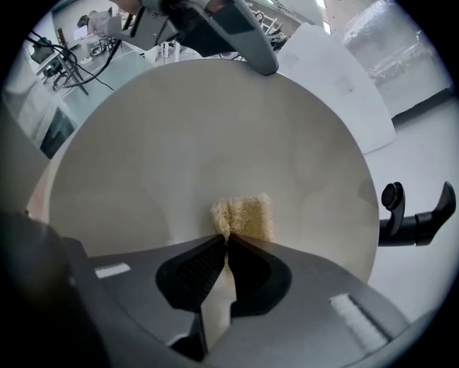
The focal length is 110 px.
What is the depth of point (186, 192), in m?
0.11
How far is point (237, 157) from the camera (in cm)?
11.5
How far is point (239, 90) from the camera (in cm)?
10.7
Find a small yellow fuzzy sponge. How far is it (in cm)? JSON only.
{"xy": [244, 215], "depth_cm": 11.7}
